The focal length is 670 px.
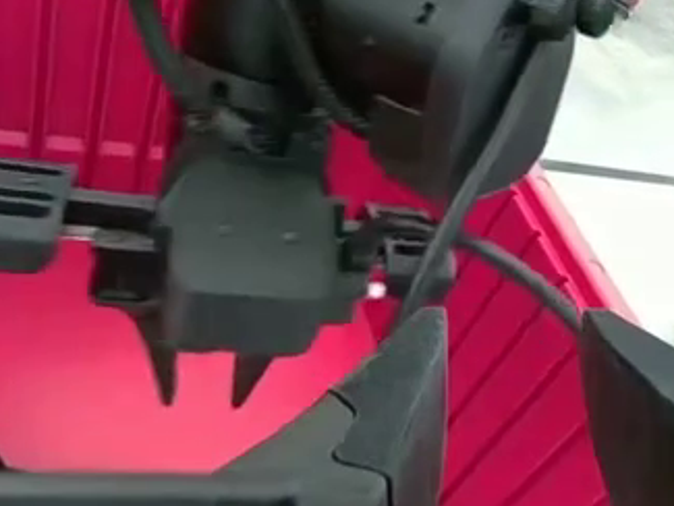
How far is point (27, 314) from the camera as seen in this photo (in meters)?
0.44

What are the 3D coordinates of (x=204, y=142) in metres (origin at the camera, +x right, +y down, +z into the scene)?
(-0.044, -0.038, 0.236)

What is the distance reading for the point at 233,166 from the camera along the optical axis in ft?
0.78

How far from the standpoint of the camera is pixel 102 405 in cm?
41.5

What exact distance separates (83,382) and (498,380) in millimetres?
241

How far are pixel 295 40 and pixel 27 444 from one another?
29.1cm

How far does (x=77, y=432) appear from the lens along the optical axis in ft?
1.31

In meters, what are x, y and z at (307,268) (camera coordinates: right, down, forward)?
(-0.008, 0.005, 0.220)

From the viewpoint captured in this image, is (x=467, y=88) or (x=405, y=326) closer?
(x=405, y=326)

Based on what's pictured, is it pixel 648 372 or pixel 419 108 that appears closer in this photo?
pixel 648 372

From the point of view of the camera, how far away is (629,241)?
7.369 feet

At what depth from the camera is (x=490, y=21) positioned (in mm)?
165

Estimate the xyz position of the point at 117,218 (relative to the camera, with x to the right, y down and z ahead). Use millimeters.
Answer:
(-81, -13, 270)

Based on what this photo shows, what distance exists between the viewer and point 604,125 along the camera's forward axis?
9.221ft

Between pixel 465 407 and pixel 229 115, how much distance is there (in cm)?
24.8

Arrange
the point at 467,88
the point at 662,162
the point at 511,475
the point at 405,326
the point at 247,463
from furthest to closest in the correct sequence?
1. the point at 662,162
2. the point at 511,475
3. the point at 467,88
4. the point at 405,326
5. the point at 247,463

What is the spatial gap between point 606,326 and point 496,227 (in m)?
0.29

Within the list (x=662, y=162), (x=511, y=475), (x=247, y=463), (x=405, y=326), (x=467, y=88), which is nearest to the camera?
(x=247, y=463)

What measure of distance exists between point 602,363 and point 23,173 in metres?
0.24

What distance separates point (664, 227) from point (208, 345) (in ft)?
8.26

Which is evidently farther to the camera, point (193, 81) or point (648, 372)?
point (193, 81)

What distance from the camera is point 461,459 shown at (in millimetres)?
404

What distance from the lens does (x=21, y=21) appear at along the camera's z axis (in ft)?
1.31
